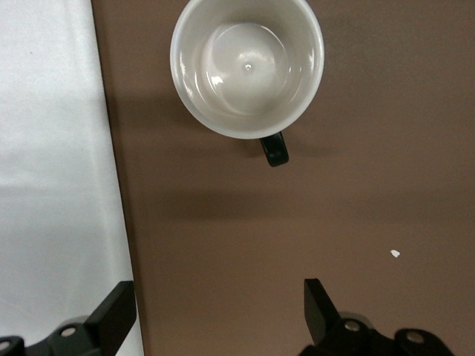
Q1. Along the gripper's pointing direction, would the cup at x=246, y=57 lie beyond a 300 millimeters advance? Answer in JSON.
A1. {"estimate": false}

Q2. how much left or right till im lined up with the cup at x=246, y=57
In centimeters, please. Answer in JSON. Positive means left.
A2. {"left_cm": -1.8}

